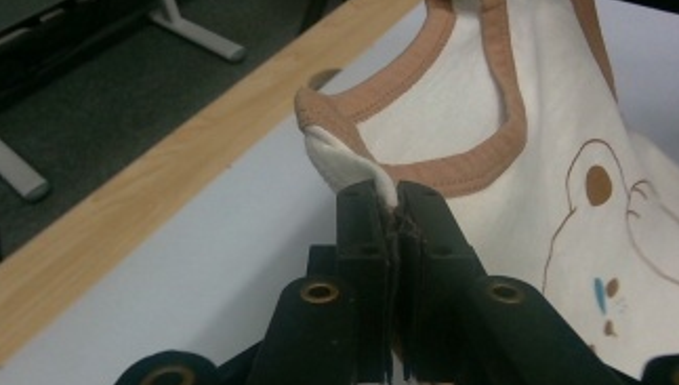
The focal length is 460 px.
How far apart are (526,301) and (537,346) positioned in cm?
1.1

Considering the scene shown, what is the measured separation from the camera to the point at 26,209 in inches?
48.58

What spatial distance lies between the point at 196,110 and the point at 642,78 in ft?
4.22

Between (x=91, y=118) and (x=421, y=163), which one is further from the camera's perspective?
(x=91, y=118)

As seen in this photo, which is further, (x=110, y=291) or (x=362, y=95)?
(x=110, y=291)

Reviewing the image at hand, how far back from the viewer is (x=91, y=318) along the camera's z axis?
294 mm

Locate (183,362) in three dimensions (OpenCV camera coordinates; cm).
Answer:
(-2.1, 2.3, 6.1)

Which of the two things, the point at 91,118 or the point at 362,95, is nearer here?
the point at 362,95

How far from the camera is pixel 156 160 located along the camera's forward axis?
1.364ft

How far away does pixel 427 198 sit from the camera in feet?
0.33

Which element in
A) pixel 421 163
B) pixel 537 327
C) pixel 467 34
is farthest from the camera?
pixel 467 34

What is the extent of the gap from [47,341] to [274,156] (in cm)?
20.2

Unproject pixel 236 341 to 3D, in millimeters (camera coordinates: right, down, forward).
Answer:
(-63, 91, 275)

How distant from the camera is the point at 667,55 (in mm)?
417

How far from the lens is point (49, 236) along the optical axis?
1.211 feet

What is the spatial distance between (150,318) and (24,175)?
1241 millimetres

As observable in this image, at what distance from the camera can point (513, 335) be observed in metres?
0.06

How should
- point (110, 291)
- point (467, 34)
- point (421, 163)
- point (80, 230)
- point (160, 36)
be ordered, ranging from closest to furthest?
point (421, 163) < point (467, 34) < point (110, 291) < point (80, 230) < point (160, 36)

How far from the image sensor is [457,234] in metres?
0.09

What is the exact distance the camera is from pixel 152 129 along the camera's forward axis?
4.626 feet

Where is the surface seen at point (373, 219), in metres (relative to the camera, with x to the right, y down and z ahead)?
(0.007, 0.006, 0.091)

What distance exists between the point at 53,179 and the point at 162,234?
118.3 centimetres

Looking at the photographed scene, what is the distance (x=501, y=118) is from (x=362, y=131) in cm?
6.1
